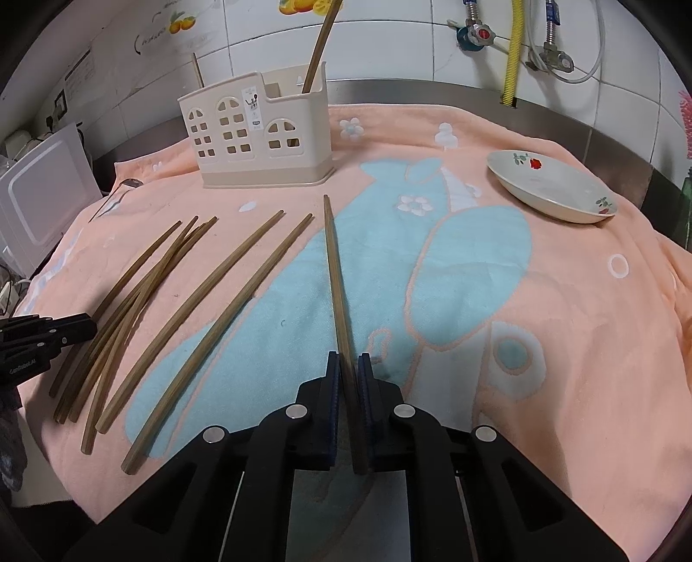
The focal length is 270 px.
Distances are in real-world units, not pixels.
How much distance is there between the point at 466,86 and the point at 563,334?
38.3cm

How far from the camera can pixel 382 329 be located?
0.476ft

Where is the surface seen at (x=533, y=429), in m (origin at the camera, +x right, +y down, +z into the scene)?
(0.090, 0.065, 0.092)

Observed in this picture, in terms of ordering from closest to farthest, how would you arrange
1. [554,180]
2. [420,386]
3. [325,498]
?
[325,498] → [420,386] → [554,180]

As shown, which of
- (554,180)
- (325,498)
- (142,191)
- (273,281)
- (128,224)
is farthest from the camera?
(142,191)

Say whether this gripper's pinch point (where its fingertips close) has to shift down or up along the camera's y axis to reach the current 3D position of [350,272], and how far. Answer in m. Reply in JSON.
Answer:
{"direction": "up", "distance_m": 0.051}

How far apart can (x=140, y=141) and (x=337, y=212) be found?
53.1 cm

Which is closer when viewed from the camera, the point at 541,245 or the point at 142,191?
the point at 541,245

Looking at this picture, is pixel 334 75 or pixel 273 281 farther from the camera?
pixel 334 75

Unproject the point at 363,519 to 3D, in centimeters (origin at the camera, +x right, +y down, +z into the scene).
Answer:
(0.8, 9.3, 8.0)

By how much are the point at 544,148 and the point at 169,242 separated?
52.1cm

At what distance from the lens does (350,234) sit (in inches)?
8.25

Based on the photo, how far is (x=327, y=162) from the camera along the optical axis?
289 mm

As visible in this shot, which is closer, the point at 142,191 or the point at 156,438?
the point at 156,438

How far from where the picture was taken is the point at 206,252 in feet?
0.69

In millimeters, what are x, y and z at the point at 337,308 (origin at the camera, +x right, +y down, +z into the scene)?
(-4, 8, 155)

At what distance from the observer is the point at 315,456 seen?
66mm

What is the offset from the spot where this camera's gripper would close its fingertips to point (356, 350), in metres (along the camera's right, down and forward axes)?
(0.005, -0.007, 0.008)

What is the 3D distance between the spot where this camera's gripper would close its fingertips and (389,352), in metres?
0.02

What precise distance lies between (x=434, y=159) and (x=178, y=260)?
13.52 inches

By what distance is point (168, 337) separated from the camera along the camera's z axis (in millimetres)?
150

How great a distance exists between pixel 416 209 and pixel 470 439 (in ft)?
0.69

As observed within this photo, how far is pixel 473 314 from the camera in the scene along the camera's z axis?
0.475 ft

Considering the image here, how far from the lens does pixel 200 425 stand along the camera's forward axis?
0.11 m

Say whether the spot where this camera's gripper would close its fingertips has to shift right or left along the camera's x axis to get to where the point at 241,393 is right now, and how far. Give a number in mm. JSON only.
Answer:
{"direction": "left", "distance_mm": 55}

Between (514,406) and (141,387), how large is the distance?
0.21 metres

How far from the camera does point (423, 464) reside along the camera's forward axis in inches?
2.21
